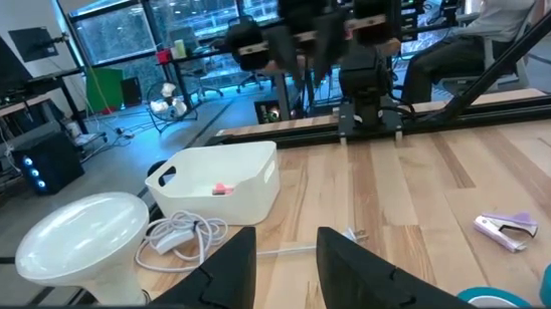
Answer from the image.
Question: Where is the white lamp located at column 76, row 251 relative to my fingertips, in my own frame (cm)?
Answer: left 13.1 cm / down 6.0 cm / forward 9.0 cm

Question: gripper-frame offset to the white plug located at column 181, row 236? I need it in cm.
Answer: left 11.9 cm / down 16.9 cm / forward 30.7 cm

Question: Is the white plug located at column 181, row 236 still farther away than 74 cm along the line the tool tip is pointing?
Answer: no

